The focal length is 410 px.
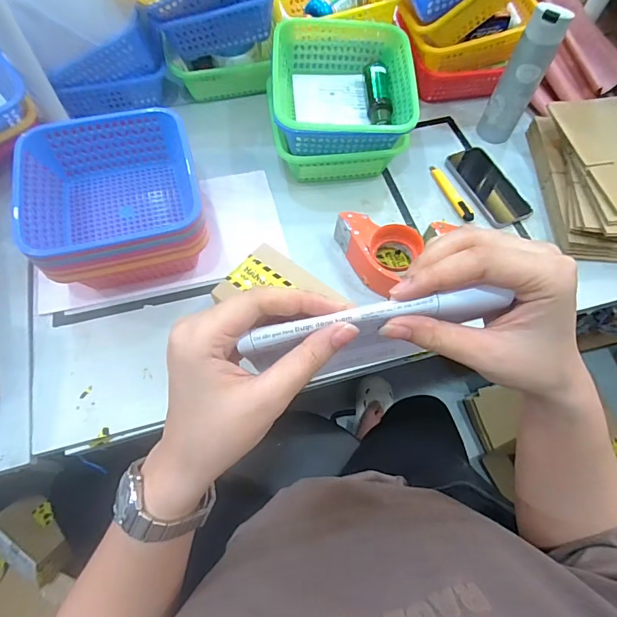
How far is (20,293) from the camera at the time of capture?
615mm

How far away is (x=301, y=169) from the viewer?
695 millimetres

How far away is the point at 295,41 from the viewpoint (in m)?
0.702

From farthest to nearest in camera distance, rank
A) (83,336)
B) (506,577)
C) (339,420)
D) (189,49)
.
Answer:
(339,420) > (189,49) > (83,336) > (506,577)

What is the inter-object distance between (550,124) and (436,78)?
22.6 centimetres

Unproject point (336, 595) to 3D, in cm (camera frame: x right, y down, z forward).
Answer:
(1.5, 15.1, 21.6)

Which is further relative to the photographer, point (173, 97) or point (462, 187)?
point (173, 97)

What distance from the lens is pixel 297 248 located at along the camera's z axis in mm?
672

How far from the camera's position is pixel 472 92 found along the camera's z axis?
32.69 inches

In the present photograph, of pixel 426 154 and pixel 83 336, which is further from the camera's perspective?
pixel 426 154

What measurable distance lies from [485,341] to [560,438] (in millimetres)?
105

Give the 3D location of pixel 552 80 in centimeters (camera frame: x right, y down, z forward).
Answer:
(48.9, -45.8, 82.8)

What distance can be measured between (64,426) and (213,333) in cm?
45.5

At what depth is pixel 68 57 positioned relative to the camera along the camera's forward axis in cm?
66.3

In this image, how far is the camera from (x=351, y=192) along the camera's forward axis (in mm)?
732

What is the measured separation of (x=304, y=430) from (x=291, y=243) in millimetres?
299

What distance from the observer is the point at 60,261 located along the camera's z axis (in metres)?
0.503

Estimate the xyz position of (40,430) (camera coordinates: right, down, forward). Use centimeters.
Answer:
(-34.4, 15.7, 52.8)

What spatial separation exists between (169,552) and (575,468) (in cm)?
27.2

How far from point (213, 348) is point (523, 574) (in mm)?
198

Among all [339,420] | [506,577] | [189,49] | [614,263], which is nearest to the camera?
[506,577]

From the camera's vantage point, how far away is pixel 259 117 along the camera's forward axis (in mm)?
808

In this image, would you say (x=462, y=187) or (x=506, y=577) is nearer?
(x=506, y=577)
